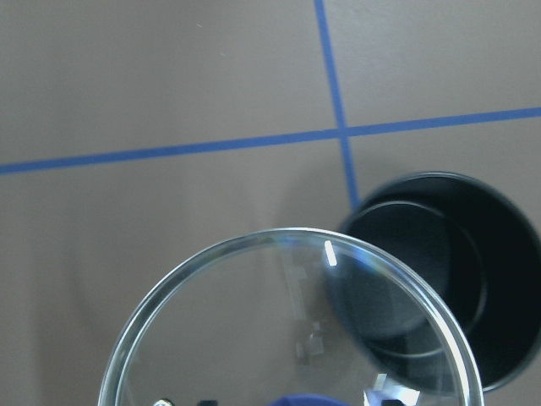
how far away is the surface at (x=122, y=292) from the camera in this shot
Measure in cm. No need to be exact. 38 cm
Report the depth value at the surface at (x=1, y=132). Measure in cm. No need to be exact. 40 cm
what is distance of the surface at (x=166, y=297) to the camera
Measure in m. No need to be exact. 0.21 m
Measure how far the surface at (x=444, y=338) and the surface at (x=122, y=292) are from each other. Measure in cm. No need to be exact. 29 cm
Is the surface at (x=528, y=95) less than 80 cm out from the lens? yes
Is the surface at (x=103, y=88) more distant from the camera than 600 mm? no
